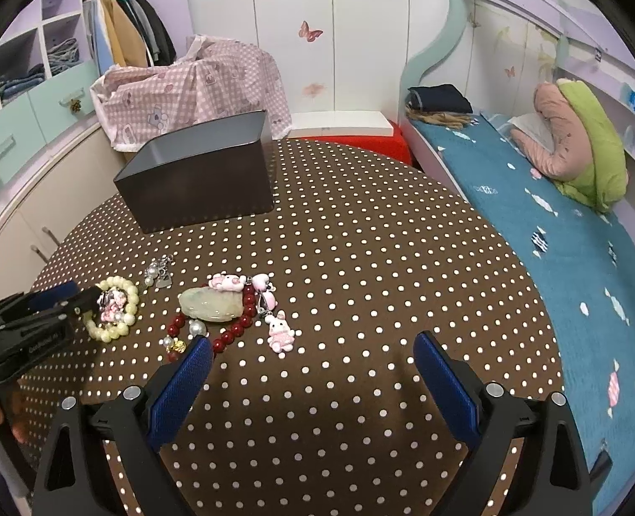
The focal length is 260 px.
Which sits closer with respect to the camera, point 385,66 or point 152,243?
point 152,243

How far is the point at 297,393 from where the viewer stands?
0.126 meters

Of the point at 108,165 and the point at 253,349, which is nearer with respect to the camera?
the point at 253,349

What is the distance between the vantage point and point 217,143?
254 millimetres

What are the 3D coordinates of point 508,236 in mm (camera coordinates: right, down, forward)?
(536, -65, 585)

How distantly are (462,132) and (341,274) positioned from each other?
4.255 feet

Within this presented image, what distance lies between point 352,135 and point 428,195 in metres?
1.064

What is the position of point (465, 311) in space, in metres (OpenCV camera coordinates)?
(0.099, 0.035, 0.151)

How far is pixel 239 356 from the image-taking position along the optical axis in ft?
0.463

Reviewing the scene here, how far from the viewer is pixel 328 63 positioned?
1.126 m

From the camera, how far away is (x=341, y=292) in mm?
168

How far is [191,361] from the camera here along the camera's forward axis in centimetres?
8.7

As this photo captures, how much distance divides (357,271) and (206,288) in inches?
4.09

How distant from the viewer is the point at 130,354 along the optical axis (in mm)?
139

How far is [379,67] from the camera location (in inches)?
44.36

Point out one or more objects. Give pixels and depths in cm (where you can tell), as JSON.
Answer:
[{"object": "pale green bead bracelet", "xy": [113, 330]}, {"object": "open dark grey box", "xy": [201, 189], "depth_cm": 19.7}, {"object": "teal cover", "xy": [545, 223]}, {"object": "pale stone", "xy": [212, 307], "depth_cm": 14.9}, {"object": "pink bunny charm", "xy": [280, 334], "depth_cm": 14.5}]

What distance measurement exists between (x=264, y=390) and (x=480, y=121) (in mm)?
1718
